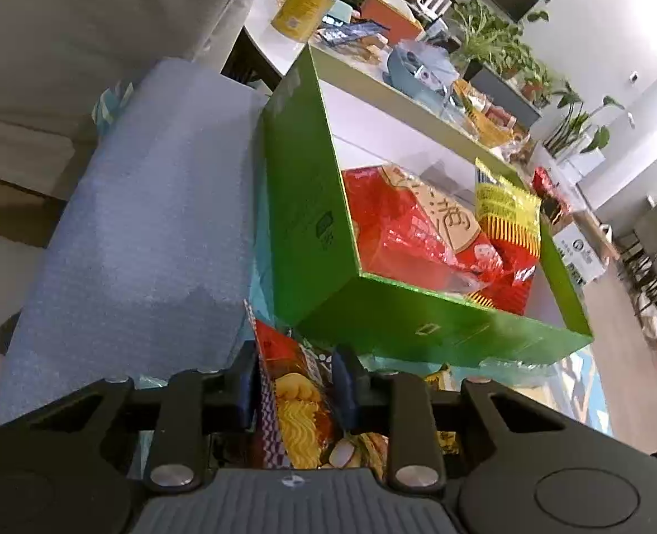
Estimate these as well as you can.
How far do you reckon the surface at (566, 3) is from the green box at pixel (310, 194)? A rough figure will do.

~2651 millimetres.

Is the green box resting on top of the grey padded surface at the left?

No, it is beside it.

Determine whether the surface at (561, 390) is positioned at a distance of less than 800 millimetres from the camera. Yes or no?

Yes.

Depth to the green box at pixel (310, 194), please. A rough figure will do.

~196 millimetres.

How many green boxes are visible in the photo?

One

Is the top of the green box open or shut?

It is open.

the surface at (314, 121) vs the surface at (369, 152), which is further away

The surface at (369, 152).

